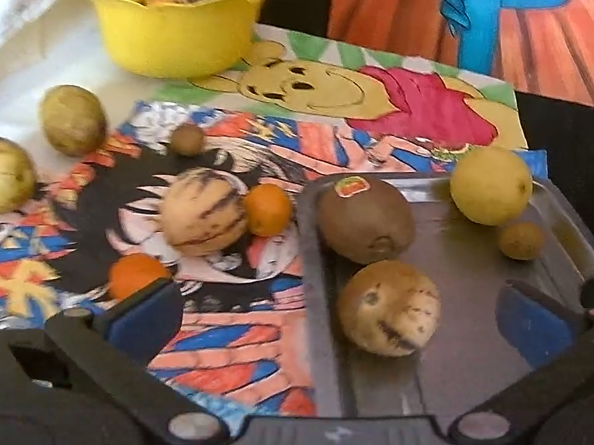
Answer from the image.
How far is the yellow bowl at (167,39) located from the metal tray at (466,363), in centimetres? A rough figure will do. approx 38cm
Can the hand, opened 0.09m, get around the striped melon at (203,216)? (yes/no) Yes
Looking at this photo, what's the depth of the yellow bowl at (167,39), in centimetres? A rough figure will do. Maybe 44cm.
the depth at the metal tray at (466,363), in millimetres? Roughly 238mm from the viewpoint.
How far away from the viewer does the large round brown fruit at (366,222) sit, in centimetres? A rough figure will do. Somewhere near 28cm.
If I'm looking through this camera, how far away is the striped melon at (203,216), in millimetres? Roughly 265mm.
